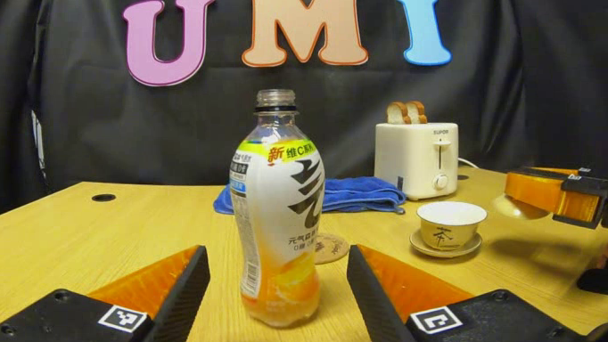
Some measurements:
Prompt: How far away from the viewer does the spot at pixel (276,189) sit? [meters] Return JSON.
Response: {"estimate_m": 0.178}

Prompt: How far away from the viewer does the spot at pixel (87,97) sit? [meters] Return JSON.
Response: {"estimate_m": 0.675}

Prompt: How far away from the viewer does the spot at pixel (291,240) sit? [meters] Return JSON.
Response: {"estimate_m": 0.193}

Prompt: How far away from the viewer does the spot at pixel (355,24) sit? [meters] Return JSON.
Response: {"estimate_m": 0.760}

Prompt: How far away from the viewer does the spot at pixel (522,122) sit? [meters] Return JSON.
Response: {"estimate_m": 0.844}

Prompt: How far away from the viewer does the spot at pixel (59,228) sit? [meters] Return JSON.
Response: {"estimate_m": 0.351}

